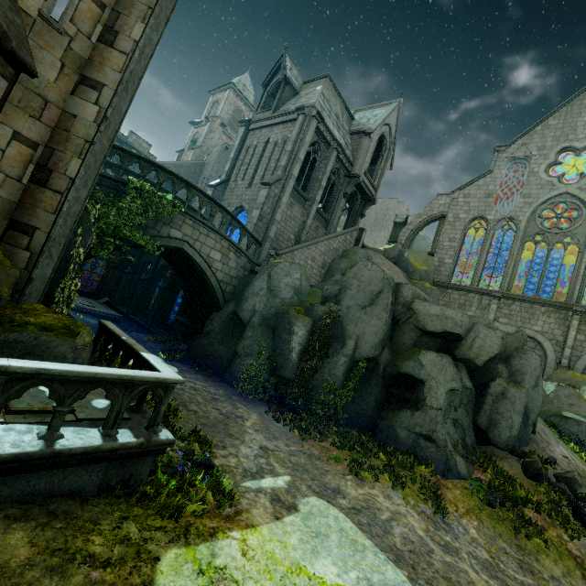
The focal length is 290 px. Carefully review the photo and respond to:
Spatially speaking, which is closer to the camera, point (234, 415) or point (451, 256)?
point (234, 415)

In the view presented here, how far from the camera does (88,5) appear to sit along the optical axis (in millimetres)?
6605

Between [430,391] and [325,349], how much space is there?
16.0 ft

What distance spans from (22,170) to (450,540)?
531 inches

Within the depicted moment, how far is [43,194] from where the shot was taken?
648 cm

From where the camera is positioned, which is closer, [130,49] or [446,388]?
[130,49]

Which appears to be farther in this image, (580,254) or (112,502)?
(580,254)

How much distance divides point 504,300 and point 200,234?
24.2 metres

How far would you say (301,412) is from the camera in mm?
12430

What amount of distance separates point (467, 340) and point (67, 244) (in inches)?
607

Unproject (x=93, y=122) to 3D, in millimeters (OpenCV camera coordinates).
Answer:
(-4561, -3911, 6711)

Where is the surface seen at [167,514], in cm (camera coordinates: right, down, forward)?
(-188, 330, 438)

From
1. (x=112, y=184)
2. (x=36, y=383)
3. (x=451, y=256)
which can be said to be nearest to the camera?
(x=36, y=383)

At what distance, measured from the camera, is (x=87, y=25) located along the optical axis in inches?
262

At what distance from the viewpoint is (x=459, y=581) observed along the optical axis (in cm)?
611

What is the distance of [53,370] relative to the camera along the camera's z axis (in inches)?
140

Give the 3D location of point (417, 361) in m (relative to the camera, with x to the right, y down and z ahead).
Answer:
(5.37, 2.93, 12.58)

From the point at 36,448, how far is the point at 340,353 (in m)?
11.8

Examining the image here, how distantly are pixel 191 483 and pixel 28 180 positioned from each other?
7287 mm

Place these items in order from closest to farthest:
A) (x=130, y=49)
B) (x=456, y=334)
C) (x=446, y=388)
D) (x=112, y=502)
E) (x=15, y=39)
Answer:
(x=112, y=502)
(x=15, y=39)
(x=130, y=49)
(x=446, y=388)
(x=456, y=334)

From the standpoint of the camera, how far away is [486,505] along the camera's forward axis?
9.66 m

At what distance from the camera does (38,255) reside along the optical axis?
20.9 ft

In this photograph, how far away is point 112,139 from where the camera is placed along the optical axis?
719cm
